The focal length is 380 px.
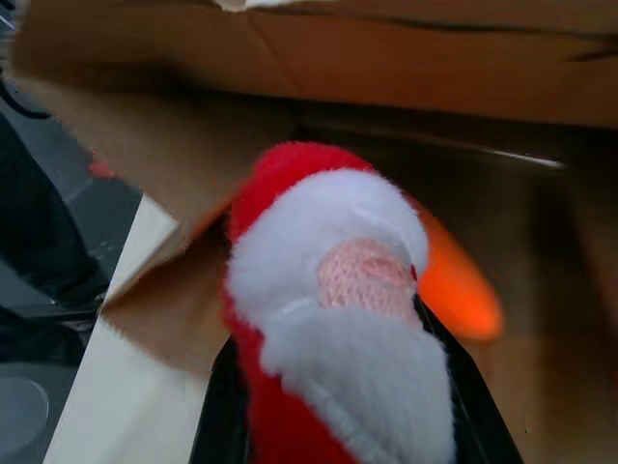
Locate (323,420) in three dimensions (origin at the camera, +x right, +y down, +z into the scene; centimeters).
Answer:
(0.2, 2.5, 5.0)

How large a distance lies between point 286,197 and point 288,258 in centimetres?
1.1

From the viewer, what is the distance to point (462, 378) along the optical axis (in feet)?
0.210

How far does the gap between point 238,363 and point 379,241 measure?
31 millimetres

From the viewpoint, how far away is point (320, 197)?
0.061m

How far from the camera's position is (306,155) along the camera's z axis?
0.229 feet

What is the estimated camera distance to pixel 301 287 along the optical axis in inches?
2.19

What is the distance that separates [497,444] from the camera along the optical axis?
0.189 feet

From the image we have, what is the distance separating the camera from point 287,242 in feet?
0.192

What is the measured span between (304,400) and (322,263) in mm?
19

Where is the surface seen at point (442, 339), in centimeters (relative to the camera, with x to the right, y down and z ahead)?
(2.5, 1.9, 6.8)

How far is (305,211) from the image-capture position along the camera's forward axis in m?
0.060

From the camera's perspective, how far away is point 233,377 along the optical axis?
6.4 cm

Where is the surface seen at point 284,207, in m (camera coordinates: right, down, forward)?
(-0.003, -0.004, 0.062)

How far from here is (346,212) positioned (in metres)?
0.061
